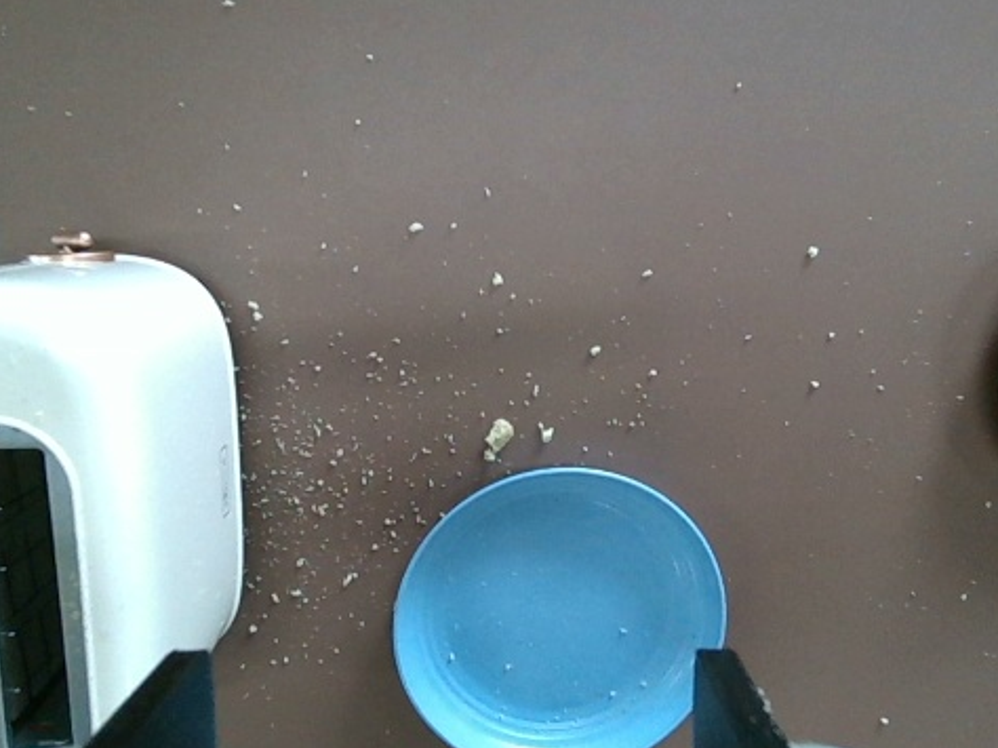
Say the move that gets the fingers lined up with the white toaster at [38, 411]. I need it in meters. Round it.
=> Left: 0.16 m, up: 0.03 m.
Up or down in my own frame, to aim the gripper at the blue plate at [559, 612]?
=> Down.
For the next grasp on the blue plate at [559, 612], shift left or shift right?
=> Right.
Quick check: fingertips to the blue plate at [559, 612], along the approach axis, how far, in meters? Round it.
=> ~0.32 m.
